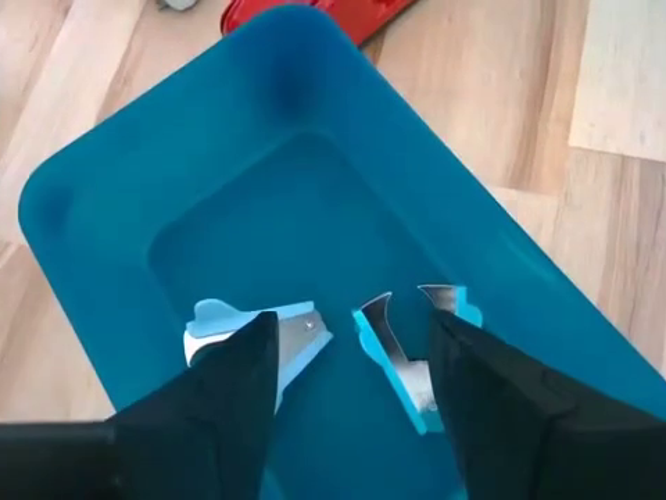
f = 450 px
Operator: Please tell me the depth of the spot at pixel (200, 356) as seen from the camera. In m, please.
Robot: 0.161
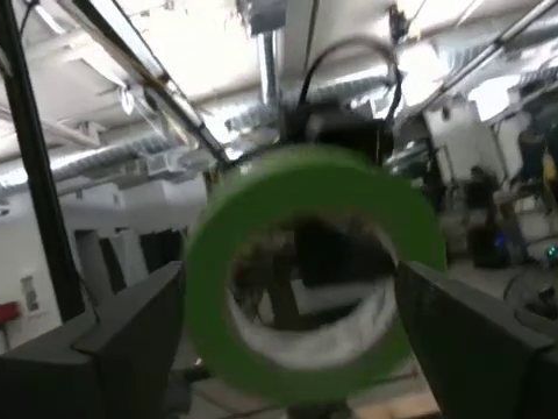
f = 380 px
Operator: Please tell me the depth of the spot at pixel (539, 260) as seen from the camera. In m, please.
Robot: 3.717
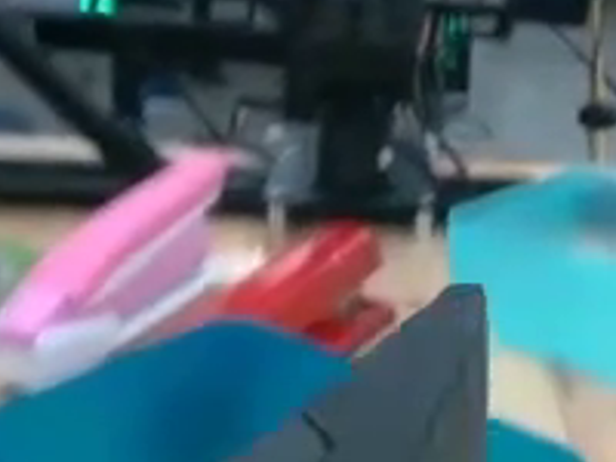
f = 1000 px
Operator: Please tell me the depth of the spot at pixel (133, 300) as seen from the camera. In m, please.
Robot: 0.569
